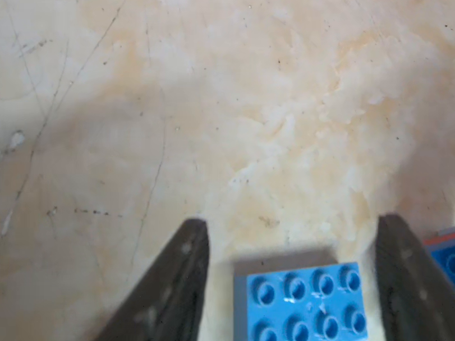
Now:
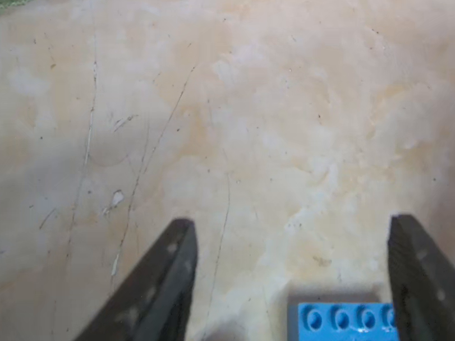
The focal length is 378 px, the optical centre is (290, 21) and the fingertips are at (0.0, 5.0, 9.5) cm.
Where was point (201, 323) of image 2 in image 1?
[117, 293]
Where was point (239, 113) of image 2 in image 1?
[185, 49]
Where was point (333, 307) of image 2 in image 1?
[287, 275]
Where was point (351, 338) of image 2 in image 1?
[307, 307]
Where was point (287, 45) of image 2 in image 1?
out of view
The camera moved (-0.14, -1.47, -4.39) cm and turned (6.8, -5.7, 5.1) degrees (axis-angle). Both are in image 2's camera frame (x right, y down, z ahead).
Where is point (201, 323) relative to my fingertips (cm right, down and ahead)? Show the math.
Same point in image 1: (117, 293)
Lens distortion: small
Corrected for the turn = (117, 293) rotated by (-6.8, 5.7, -5.1) degrees = (174, 369)
Parallax in y = 369 - 323 = 46 px
Pixels from centre = 369 - 21 = 348 px
Depth = (focal length × move down - pixels from centre × move ahead) / parallax = (378 × (-1.47) - 348 × (-4.39)) / 46 = (-555.66 - (-1527.72)) / 46 = 972.06 / 46 = 21.1 cm
Right of the camera ≈ -5.0 cm
Down from the camera ≈ 15.8 cm
From the fingertips = (right, down, depth) - fingertips = (-5.0, 15.8, 21.1) - (0.0, 5.0, 9.5) = (-5.0, 10.8, 11.6) cm
Would closing now pinch that exact spot? no
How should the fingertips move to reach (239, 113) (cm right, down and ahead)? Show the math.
Same point in image 1: (185, 49)
Lens distortion: small, but non-square pixels can throw off triangulation
Depth by eye ≈ 28.0 cm
Right of the camera ≈ -3.7 cm
Down from the camera ≈ 6.3 cm
From the fingertips = (right, down, depth) - fingertips = (-3.7, 6.3, 28.0) - (0.0, 5.0, 9.5) = (-3.7, 1.3, 18.5) cm
Would closing now pinch that exact spot? no
